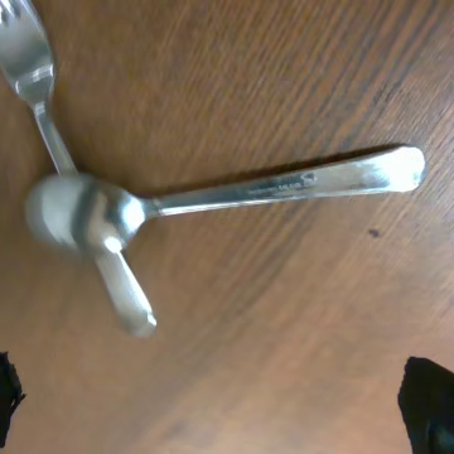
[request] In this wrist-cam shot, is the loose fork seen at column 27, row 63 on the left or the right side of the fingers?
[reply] left
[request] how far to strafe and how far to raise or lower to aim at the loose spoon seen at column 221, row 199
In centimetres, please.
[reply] right by 0.7, up by 0.2
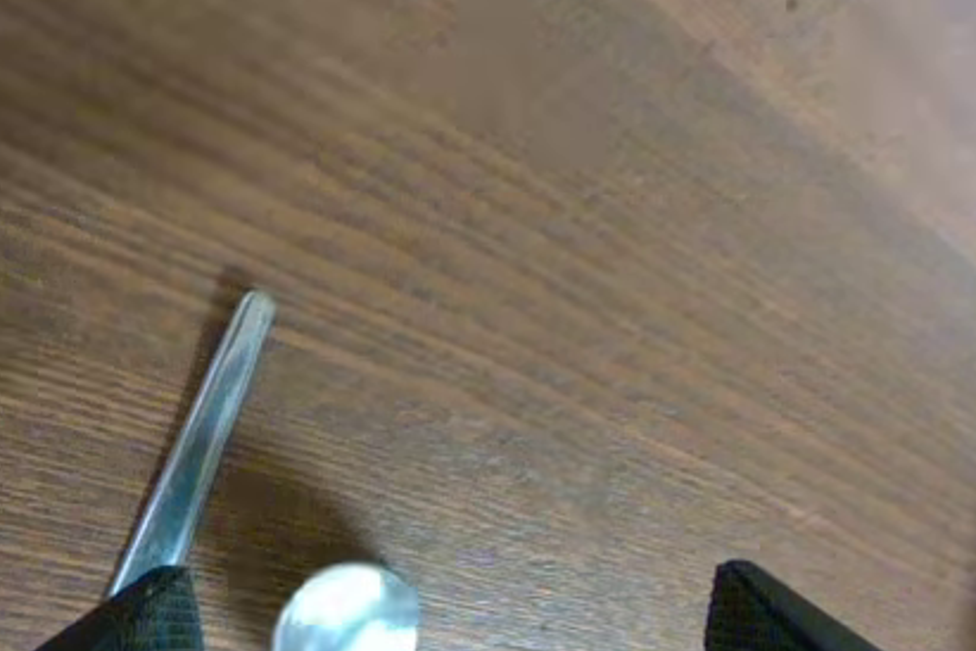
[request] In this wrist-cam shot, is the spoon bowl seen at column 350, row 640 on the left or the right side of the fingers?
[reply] left
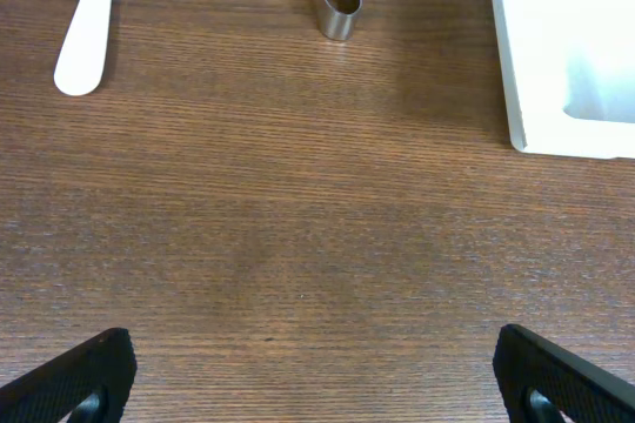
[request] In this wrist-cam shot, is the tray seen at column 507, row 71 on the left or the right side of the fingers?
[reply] right
